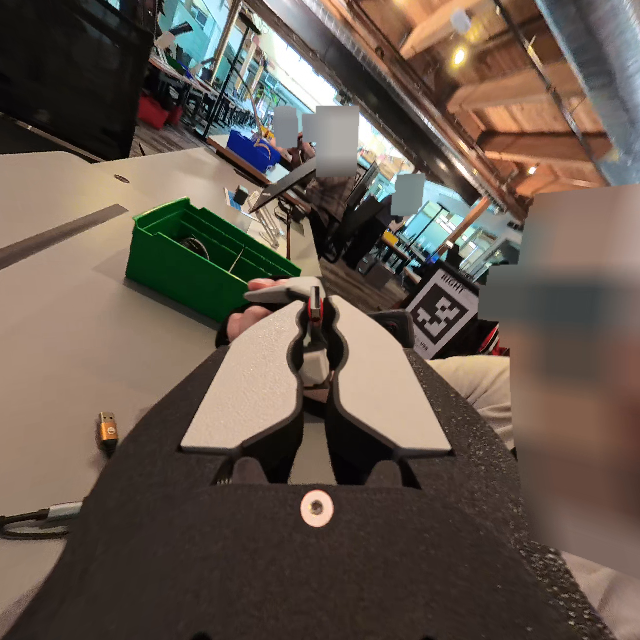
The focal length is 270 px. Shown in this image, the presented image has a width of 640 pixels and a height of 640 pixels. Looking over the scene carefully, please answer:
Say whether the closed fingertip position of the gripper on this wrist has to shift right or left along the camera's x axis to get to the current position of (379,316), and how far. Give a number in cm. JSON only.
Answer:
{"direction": "right", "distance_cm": 6.3}

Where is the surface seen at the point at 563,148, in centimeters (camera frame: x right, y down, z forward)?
(358.4, -252.4, 395.3)

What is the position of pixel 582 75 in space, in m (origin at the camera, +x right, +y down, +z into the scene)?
(1.978, -1.847, 2.026)

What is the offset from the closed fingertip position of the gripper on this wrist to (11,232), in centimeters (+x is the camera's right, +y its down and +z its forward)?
(-41.3, -10.9, 21.7)

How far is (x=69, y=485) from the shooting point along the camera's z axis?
0.719ft

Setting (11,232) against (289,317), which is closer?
(289,317)

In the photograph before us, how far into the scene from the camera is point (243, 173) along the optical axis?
5.676ft

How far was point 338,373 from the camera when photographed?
0.280ft

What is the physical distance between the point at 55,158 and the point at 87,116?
0.89 meters

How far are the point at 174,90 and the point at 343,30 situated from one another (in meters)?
2.93

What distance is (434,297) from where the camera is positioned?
0.91 meters

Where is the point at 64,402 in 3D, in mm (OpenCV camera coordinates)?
(-246, 79, 259)

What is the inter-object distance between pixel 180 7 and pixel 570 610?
7662 mm

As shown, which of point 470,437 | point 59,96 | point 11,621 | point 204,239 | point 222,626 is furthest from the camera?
point 59,96

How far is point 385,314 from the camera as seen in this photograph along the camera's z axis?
0.905 feet

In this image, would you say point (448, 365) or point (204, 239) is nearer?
point (448, 365)

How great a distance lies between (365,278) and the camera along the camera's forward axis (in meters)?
4.72

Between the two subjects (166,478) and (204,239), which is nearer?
(166,478)

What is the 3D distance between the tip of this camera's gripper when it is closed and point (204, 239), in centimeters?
52.8

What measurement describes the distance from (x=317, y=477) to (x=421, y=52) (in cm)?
645.5

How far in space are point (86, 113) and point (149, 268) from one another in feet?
4.16

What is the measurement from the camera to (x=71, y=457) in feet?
0.76

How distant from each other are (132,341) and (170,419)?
348 millimetres

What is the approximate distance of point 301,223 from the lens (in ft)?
5.47

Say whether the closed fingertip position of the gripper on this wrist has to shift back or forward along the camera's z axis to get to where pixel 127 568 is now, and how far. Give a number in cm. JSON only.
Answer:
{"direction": "back", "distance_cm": 10.2}

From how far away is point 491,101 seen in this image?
3.93 metres

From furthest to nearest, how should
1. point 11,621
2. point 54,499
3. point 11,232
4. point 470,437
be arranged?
point 11,232
point 54,499
point 11,621
point 470,437
